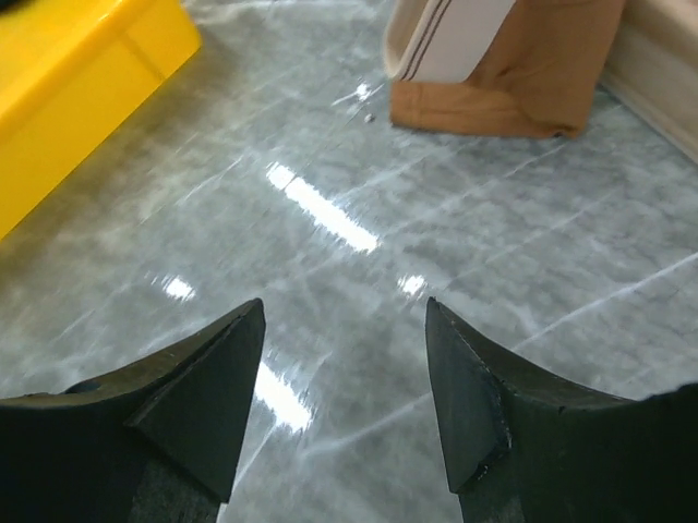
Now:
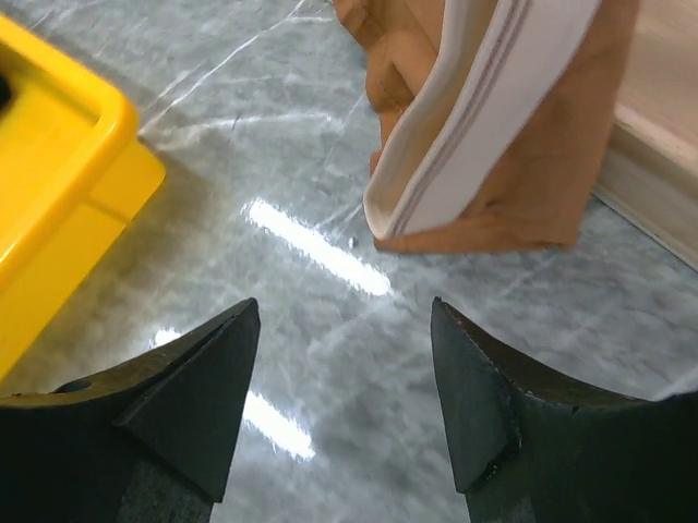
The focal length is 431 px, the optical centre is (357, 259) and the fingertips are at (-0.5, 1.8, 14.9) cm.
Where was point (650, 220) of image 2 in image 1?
[660, 112]
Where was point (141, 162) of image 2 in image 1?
[179, 19]
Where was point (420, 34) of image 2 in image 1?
out of view
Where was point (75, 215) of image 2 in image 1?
[114, 51]
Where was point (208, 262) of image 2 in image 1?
[231, 125]
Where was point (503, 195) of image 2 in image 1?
[517, 60]
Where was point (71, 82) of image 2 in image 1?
out of view
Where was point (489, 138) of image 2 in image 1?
out of view
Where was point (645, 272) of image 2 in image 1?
[649, 167]
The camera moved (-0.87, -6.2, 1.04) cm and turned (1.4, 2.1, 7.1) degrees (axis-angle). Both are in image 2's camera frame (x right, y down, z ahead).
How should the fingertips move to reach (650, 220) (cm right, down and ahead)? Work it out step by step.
In image 1: (660, 112)
Lens distortion: small
Corrected for the turn = (660, 112) rotated by (-1.4, -2.1, -7.1) degrees = (616, 93)
Parallax in y = 93 - 220 = -127 px
Pixels from centre = 93 - 259 = -166 px
Depth = (focal length · move down - pixels from centre · move ahead) / parallax = (431 · (-6.2) - (-166) · 1.04) / (-127) = (-2672.2 - (-172.64)) / (-127) = -2499.56 / (-127) = 19.7 cm
Right of the camera ≈ 13.6 cm
Down from the camera ≈ -1.8 cm
From the fingertips = (right, down, depth) - fingertips = (13.6, -1.8, 19.7) - (-0.5, 1.8, 14.9) = (14.1, -3.6, 4.8) cm
Between the fingers? no
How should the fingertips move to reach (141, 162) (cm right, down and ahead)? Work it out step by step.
In image 1: (179, 19)
Lens distortion: small
Corrected for the turn = (179, 19) rotated by (-1.4, -2.1, -7.1) degrees = (135, 53)
Parallax in y = 53 - 162 = -109 px
Pixels from centre = 53 - 259 = -206 px
Depth = (focal length · move down - pixels from centre · move ahead) / parallax = (431 · (-6.2) - (-206) · 1.04) / (-109) = (-2672.2 - (-214.24)) / (-109) = -2457.96 / (-109) = 22.6 cm
Right of the camera ≈ -11.5 cm
Down from the camera ≈ -5.1 cm
From the fingertips = (right, down, depth) - fingertips = (-11.5, -5.1, 22.6) - (-0.5, 1.8, 14.9) = (-11.0, -6.9, 7.7) cm
Between the fingers? no
